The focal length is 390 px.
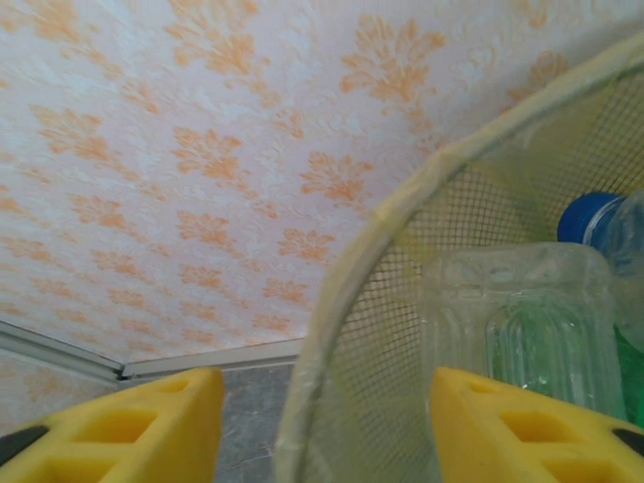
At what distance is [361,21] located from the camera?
0.19 m

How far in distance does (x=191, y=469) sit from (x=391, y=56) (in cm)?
20.3

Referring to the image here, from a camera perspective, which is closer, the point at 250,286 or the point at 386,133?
the point at 386,133

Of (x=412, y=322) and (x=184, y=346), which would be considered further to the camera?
(x=184, y=346)

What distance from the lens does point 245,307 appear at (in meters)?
0.48

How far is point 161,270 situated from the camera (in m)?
0.43

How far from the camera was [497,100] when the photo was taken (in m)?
0.22

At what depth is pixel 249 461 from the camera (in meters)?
0.46

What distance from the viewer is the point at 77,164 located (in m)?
0.30

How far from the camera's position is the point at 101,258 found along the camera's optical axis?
42.1 centimetres

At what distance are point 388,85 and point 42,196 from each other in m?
0.31

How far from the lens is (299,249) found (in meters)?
0.37

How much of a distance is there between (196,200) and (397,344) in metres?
0.23

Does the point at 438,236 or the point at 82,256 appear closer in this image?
the point at 438,236

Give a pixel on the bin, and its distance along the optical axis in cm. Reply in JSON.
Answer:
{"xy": [337, 303], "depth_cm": 13.8}

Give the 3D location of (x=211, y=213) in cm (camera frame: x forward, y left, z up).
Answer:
(33.7, 9.8, 2.1)

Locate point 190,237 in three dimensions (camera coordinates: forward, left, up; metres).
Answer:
(0.370, 0.128, 0.000)

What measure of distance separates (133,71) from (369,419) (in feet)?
0.74
